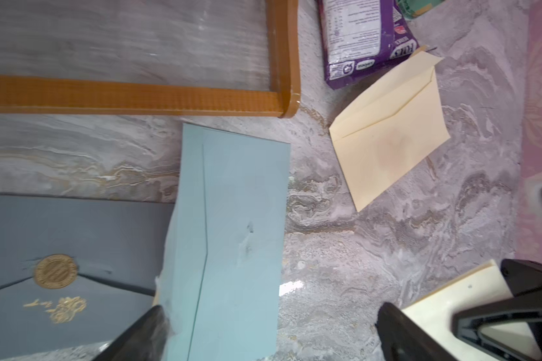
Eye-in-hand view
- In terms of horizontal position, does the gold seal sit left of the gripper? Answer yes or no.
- yes
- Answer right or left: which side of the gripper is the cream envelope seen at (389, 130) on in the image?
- right
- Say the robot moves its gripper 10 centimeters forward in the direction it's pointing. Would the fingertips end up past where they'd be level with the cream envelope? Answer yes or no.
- no
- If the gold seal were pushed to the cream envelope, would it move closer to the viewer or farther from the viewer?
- farther
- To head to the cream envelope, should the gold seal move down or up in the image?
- up
